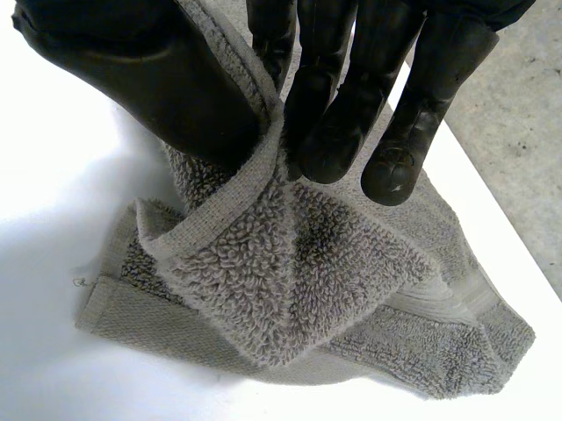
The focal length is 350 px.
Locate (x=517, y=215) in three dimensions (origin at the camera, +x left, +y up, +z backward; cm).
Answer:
(-40.5, -1.3, -57.9)

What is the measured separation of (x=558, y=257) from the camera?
549 mm

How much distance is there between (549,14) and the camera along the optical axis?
52.0 cm

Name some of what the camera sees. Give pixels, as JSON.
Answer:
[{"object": "towel", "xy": [263, 290]}]

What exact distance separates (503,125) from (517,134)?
0.026 metres

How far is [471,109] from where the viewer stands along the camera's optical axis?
1.985ft

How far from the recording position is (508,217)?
588 millimetres

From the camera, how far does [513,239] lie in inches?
22.05

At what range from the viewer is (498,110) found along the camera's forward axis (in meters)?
0.578

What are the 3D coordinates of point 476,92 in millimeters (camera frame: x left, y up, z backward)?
(-345, 201, -597)

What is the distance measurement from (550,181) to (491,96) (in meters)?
0.168

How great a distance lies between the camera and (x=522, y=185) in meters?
0.570

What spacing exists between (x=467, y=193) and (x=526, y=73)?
219 mm

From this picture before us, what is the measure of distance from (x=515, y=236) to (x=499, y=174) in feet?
0.355

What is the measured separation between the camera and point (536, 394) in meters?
0.360
